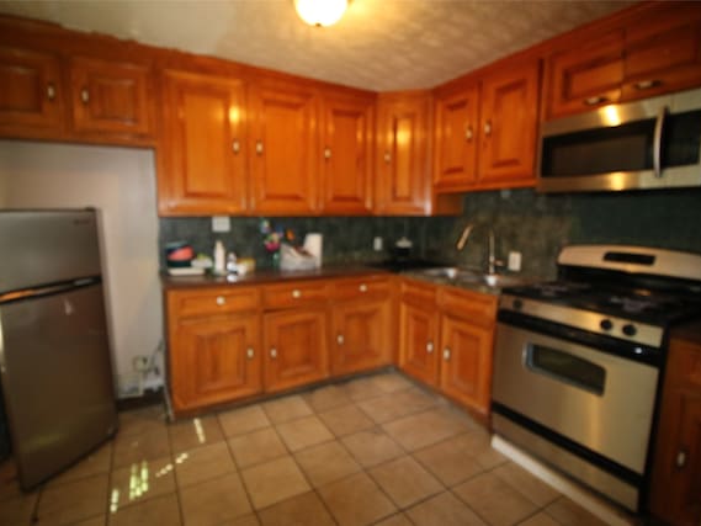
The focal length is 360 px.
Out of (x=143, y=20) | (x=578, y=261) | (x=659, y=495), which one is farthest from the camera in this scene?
(x=578, y=261)

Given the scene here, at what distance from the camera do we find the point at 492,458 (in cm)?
195

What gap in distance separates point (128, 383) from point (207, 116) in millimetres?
1889

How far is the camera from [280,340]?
242 cm

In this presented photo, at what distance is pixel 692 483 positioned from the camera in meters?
1.37

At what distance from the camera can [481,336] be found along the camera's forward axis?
2172 millimetres

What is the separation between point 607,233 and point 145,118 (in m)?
2.75

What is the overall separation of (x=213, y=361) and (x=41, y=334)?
89 centimetres

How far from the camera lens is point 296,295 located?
7.99 feet

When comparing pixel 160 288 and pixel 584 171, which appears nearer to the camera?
pixel 584 171

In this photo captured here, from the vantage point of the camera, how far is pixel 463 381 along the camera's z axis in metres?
2.30

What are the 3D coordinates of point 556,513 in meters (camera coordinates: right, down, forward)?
(0.90, 1.09, 1.61)

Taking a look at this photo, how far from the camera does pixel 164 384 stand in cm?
250

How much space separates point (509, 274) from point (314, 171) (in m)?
1.59

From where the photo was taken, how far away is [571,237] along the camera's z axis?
2.24 m

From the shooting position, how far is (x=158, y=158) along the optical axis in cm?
213

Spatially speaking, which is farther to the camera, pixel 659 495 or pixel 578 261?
pixel 578 261

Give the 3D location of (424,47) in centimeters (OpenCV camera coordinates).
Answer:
(42, -125, 209)

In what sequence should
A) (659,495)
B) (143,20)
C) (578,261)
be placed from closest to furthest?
(659,495) < (143,20) < (578,261)

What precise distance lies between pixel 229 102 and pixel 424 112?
1.45m

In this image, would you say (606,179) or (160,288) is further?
(160,288)

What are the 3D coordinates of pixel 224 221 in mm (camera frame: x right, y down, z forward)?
(-941, -312, 2626)

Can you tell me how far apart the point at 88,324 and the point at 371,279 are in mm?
1791
